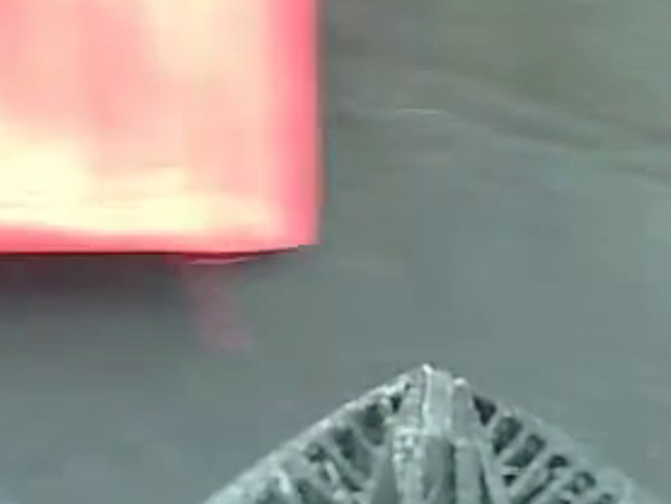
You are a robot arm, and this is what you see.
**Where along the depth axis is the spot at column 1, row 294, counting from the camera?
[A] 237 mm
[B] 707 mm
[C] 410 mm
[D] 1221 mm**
[A]

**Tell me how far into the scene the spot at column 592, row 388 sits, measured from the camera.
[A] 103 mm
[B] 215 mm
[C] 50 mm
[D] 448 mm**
[B]

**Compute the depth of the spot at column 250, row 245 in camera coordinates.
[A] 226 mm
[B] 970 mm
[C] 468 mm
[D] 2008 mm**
[A]

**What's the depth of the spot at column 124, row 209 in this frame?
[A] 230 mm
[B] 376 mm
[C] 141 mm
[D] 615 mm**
[A]

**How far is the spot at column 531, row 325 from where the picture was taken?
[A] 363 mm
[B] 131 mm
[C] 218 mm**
[C]

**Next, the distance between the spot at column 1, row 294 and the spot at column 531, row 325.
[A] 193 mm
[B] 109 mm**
[B]

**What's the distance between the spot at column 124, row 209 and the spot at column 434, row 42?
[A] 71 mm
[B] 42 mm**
[A]

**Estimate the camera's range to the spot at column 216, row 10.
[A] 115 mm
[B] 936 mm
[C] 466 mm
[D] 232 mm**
[D]

